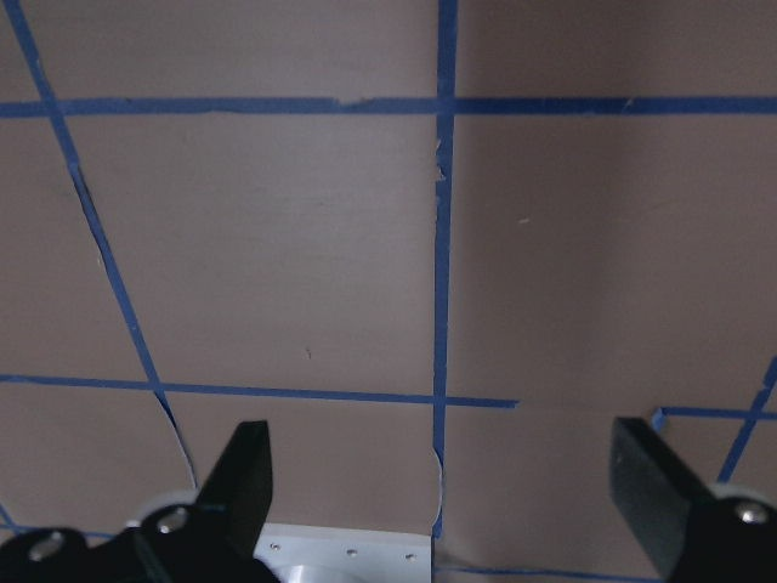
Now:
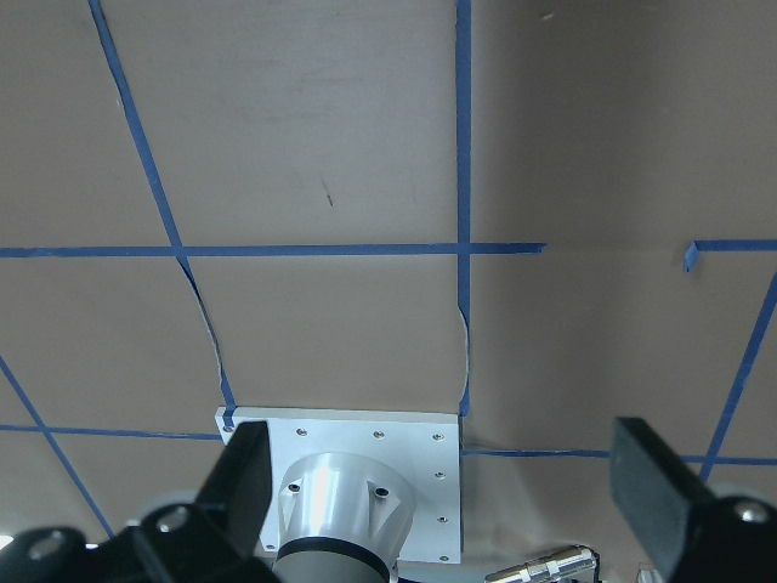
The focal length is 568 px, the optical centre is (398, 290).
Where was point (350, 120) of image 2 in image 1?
[330, 290]
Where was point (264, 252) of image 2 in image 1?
[242, 392]
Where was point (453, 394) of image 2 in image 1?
[426, 518]
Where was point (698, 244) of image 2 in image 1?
[664, 410]
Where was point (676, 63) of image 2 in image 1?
[647, 264]
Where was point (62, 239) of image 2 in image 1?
[39, 370]
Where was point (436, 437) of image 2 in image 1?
[408, 557]
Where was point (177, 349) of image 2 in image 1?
[153, 467]
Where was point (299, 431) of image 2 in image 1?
[272, 546]
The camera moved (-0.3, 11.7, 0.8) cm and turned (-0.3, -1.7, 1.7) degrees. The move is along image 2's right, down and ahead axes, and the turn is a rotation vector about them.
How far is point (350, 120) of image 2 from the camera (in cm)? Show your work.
Match in image 1: (330, 290)
Lens distortion: small
Corrected for the turn = (330, 290) rotated by (0.3, 1.7, -1.7) degrees = (347, 289)
Shift in y = 289 - 120 = 169 px
Pixels from centre = 289 - 290 = -1 px
Depth = (focal length * move down - pixels from centre * move ahead) / shift = (568 * 11.7 - (-1) * 0.8) / 169 = (6645.6 - (-0.8)) / 169 = 6646.4 / 169 = 39.3 cm
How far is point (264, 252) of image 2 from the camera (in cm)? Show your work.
Match in image 1: (242, 392)
Lens distortion: small
Corrected for the turn = (242, 392) rotated by (0.3, 1.7, -1.7) degrees = (263, 392)
Shift in y = 392 - 252 = 140 px
Pixels from centre = 392 - 290 = 102 px
Depth = (focal length * move down - pixels from centre * move ahead) / shift = (568 * 11.7 - 102 * 0.8) / 140 = (6645.6 - 81.6) / 140 = 6564 / 140 = 46.9 cm
